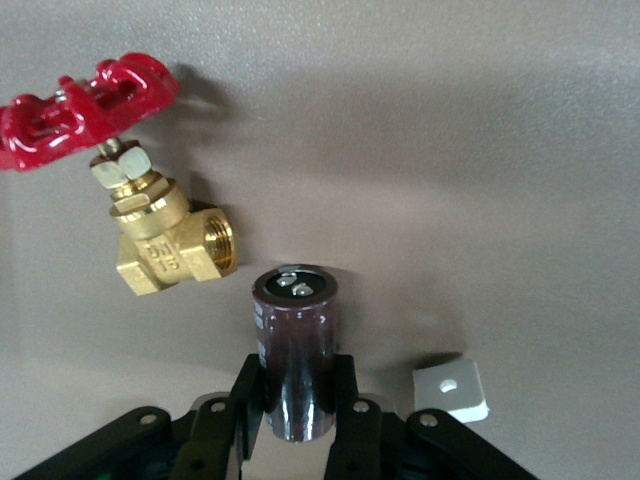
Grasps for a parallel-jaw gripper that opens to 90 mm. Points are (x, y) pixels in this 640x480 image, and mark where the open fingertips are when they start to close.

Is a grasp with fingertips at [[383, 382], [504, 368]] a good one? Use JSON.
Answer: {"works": true}

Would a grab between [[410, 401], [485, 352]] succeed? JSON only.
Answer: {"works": true}

